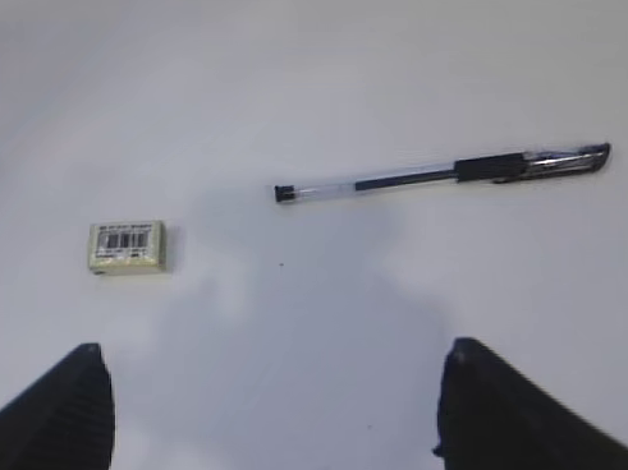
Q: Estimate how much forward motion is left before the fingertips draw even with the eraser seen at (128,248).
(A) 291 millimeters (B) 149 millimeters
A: B
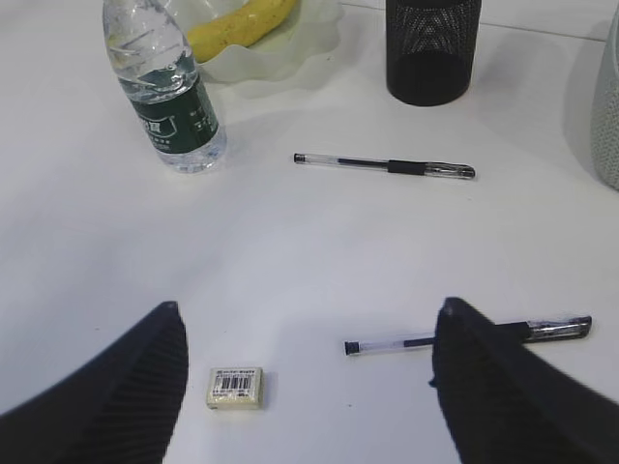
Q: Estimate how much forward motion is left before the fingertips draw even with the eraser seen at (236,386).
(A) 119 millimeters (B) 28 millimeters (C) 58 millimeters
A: A
